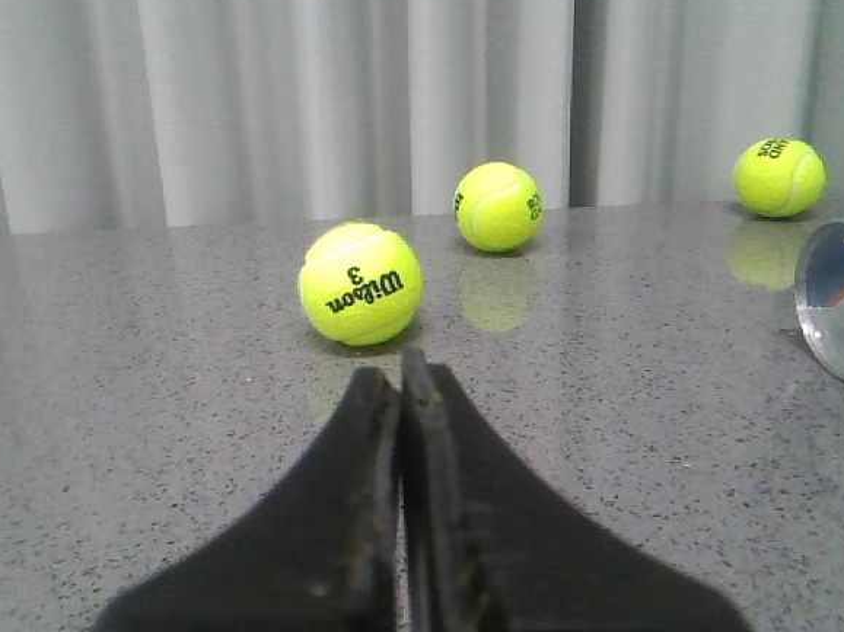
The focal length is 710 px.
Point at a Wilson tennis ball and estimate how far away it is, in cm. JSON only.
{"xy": [780, 174], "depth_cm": 57.2}
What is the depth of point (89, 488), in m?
0.285
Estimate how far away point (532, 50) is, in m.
0.638
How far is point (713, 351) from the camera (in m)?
0.371
